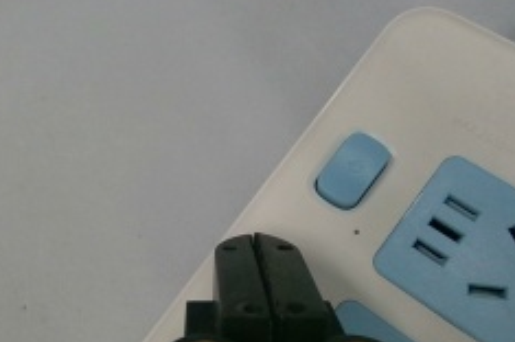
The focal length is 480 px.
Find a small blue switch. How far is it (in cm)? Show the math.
Position in the image: (353, 167)
Endpoints: (329, 200), (374, 140)
Size in the image = √((374 − 329)² + (200 − 140)²) = 75 px
True size ≈ 1.8 cm
Distance = focal length × true size / size in the image = 480 × 1.8 / 75 = 11.5 cm
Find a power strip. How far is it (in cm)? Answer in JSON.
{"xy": [454, 191], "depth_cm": 10.8}
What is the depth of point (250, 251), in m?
0.09
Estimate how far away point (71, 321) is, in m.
0.15
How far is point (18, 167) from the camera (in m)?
0.16
